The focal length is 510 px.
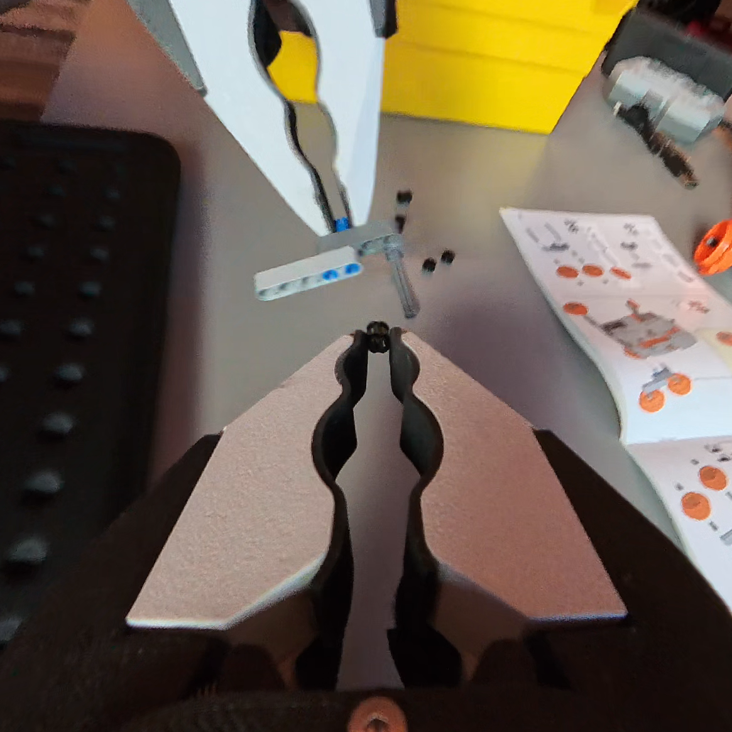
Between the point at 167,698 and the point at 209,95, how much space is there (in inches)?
6.87

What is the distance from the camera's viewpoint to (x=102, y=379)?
0.19m

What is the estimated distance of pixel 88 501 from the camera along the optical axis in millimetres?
161

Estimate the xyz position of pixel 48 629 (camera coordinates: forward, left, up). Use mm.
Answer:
(64, 40, -33)

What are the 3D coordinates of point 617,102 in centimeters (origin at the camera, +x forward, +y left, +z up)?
(48.6, -24.4, 25.3)

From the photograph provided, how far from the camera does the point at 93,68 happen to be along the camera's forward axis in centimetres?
36.1

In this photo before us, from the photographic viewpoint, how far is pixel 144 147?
28.2 centimetres

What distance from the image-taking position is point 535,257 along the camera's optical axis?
0.32 meters

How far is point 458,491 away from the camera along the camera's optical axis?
0.08 meters

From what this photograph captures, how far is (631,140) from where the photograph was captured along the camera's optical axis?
459 mm

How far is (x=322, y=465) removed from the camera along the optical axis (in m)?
0.09

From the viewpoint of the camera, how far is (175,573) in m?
0.07

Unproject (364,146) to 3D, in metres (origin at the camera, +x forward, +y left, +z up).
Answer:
(0.178, 0.000, 0.076)

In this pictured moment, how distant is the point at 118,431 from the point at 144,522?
0.11m
